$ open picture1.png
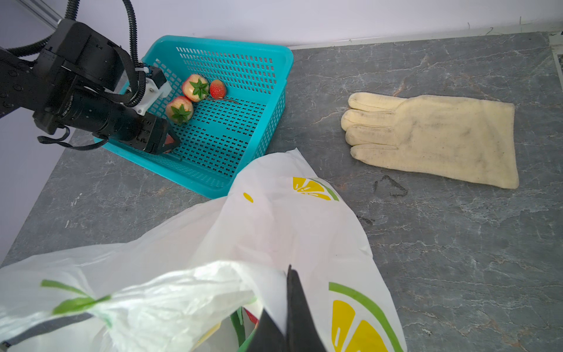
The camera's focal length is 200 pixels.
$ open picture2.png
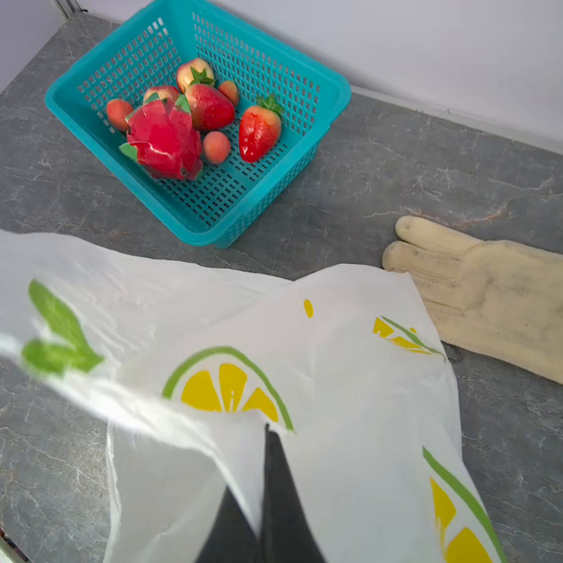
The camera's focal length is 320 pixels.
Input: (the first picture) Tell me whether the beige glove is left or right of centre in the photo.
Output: right
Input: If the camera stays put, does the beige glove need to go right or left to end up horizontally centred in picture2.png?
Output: left
